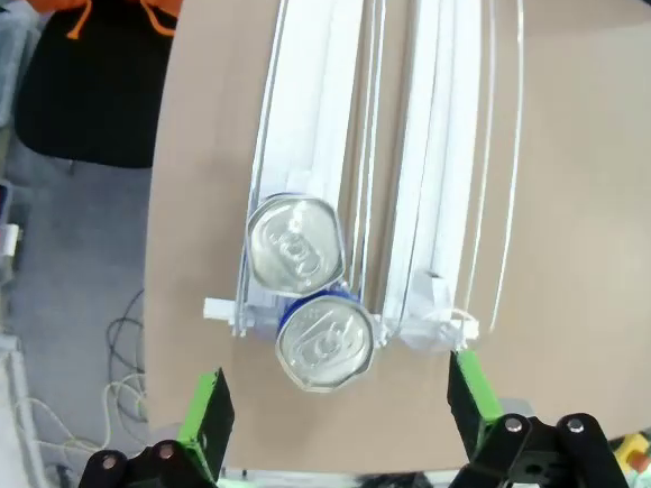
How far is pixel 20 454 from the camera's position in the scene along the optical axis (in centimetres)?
117.4

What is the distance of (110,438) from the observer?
1.265m

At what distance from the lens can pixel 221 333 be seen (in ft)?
1.121

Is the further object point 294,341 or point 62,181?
point 62,181

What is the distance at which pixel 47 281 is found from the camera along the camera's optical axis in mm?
1206

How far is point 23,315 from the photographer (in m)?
1.204

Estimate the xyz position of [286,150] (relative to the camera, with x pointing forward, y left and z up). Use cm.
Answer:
(32.9, 3.2, 7.7)

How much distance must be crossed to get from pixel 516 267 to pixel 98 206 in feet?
4.178

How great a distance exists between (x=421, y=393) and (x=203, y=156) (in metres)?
0.296

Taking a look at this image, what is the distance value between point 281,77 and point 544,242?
29.5 cm

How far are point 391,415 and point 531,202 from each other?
24.9 centimetres

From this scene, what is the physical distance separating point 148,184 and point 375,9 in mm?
1087

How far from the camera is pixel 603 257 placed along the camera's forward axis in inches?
14.85

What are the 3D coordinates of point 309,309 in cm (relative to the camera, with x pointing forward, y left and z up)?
(20.3, 0.8, -3.3)

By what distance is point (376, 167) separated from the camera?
0.340 m

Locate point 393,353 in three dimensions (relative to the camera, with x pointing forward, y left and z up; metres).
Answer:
(0.360, -0.063, -0.101)

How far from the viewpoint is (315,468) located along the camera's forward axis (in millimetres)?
365

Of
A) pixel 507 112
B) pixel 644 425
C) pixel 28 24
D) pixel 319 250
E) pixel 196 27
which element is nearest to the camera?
pixel 319 250

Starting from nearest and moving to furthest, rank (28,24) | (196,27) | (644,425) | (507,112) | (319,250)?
1. (319,250)
2. (196,27)
3. (507,112)
4. (644,425)
5. (28,24)

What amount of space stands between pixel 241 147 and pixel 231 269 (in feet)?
0.339

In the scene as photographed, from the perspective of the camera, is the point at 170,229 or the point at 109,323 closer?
the point at 170,229

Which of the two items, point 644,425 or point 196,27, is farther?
point 644,425

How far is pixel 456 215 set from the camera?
34.6 centimetres
